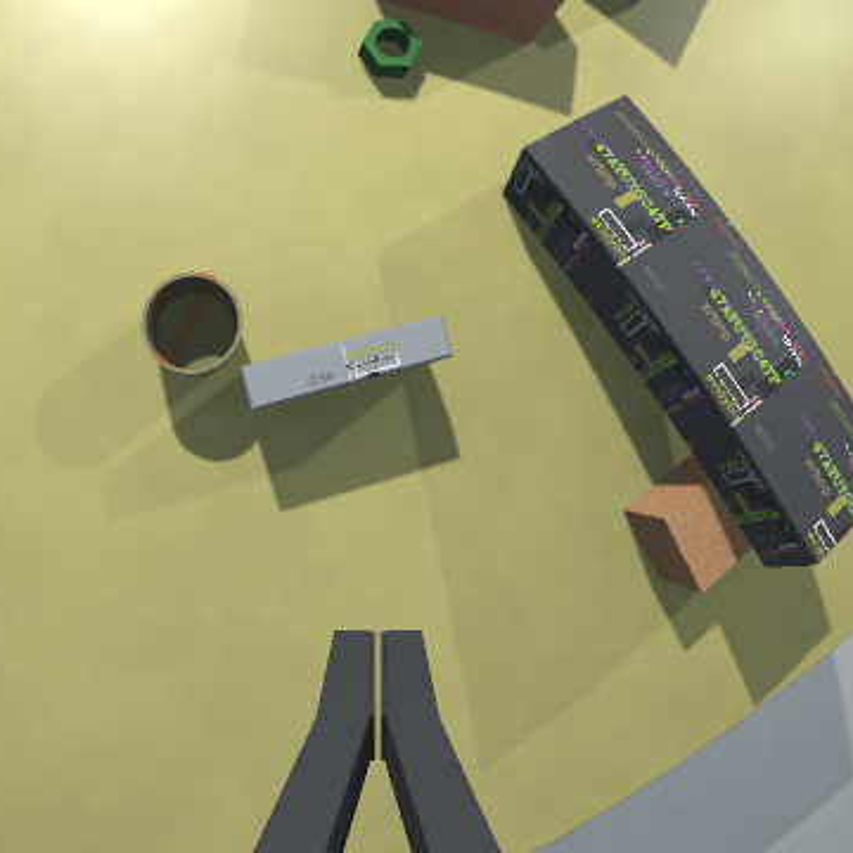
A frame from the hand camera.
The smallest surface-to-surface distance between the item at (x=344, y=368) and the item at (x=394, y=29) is 9.4 centimetres.
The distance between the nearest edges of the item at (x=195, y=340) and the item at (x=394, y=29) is 9.8 centimetres.
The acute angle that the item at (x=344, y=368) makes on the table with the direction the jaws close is 16 degrees.
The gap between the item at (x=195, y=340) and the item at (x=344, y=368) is 0.5 centimetres.
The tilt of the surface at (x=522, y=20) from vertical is 0 degrees.
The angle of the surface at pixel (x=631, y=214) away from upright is 77 degrees.
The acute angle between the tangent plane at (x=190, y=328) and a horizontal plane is 0 degrees.
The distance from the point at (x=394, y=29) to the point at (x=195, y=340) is 13.2 centimetres.
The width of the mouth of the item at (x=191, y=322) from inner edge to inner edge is 2.8 centimetres.
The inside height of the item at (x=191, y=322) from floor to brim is 2.3 centimetres.
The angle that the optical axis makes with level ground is 75 degrees.
